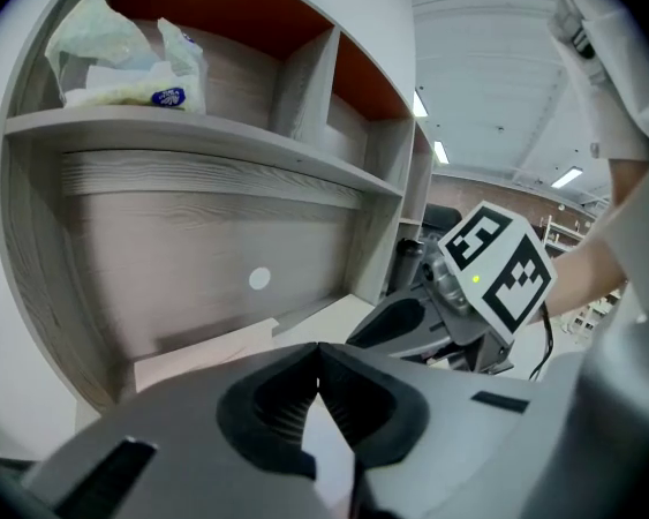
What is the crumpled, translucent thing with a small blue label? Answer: It is a plastic bag or soft plastic package.
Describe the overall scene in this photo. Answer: A gripper with black jaws points toward a wood-grain shelving unit, which has a crumpled plastic package in one of its upper compartments. To the right, a person's arm is near another device that carries a block with black and white markers. Behind them is a large room with a white ceiling, bright lights and a brick-coloured wall.
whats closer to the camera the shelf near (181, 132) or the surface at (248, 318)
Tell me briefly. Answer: Should be the shelf near (181, 132).
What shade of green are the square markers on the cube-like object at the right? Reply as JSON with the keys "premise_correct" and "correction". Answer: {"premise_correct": false, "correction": "The square markers are black and white, not green."}
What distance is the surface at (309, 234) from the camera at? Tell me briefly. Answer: Around 41.0 centimetres.
